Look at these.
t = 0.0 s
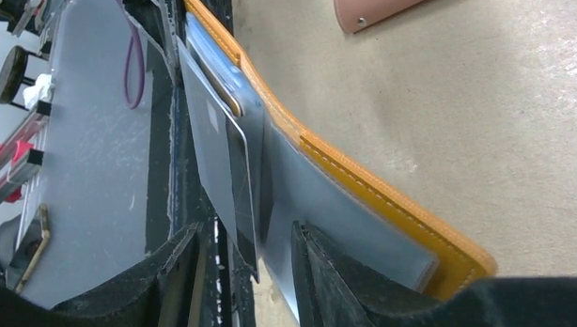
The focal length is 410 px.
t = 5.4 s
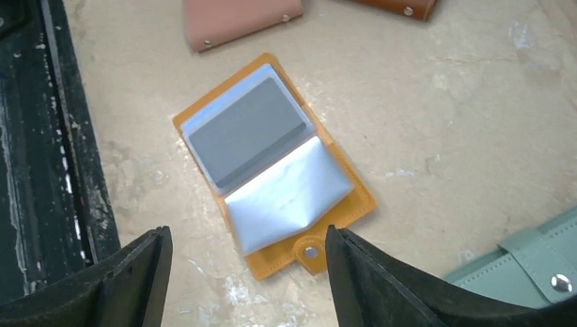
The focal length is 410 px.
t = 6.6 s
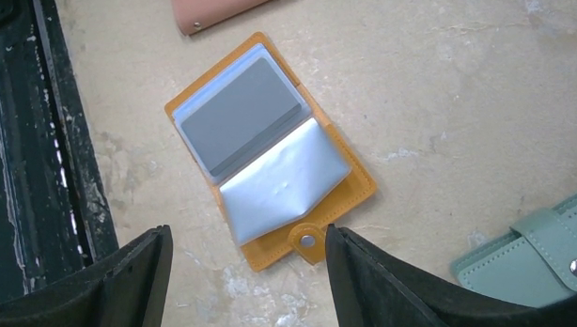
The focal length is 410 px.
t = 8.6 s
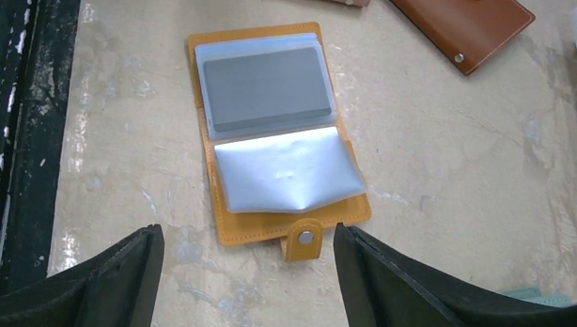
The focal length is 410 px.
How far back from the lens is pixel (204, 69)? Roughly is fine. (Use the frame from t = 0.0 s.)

158 millimeters.

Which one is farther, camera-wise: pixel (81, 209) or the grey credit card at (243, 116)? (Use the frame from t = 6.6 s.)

Pixel (81, 209).

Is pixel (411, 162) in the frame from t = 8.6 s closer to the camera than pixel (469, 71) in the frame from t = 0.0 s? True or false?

False.

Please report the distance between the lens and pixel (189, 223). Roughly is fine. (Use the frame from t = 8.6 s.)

272 millimeters.

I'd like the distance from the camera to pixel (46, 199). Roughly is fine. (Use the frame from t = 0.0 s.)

676 millimeters.

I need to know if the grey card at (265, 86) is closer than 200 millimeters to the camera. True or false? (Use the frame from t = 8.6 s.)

False.

